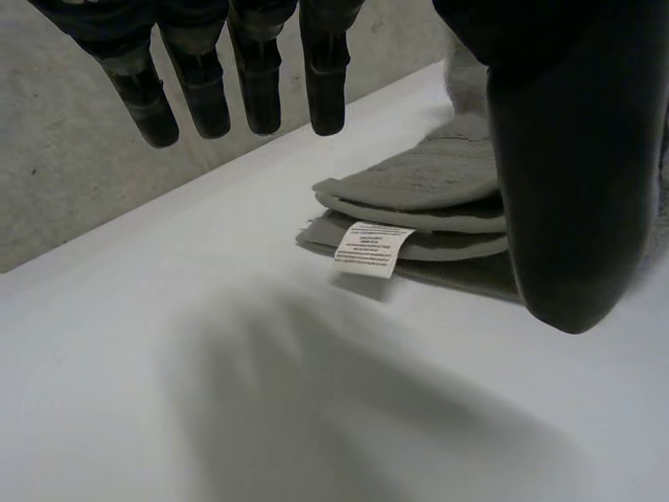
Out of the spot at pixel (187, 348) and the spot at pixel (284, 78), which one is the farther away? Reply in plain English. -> Of the spot at pixel (187, 348) and the spot at pixel (284, 78), the one with the larger depth is the spot at pixel (284, 78).
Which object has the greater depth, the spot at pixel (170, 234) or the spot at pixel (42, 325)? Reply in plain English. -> Comparing how far the spot at pixel (170, 234) and the spot at pixel (42, 325) are from the camera, the farther is the spot at pixel (170, 234).
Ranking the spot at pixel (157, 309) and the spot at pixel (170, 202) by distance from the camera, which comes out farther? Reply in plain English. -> Comparing how far the spot at pixel (157, 309) and the spot at pixel (170, 202) are from the camera, the farther is the spot at pixel (170, 202).
